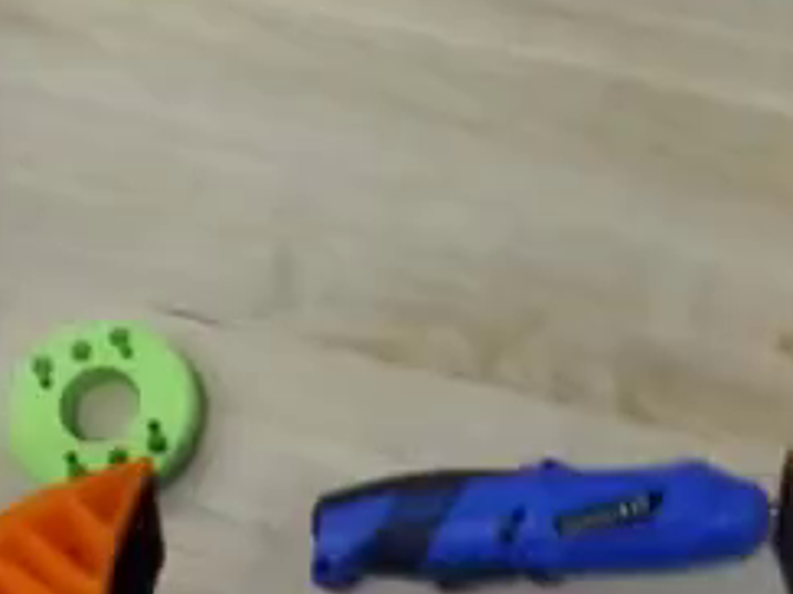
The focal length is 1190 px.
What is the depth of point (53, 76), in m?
0.633
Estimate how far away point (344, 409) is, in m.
0.578
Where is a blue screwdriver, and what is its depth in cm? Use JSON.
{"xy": [461, 530], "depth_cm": 52.1}
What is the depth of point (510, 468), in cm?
54.2
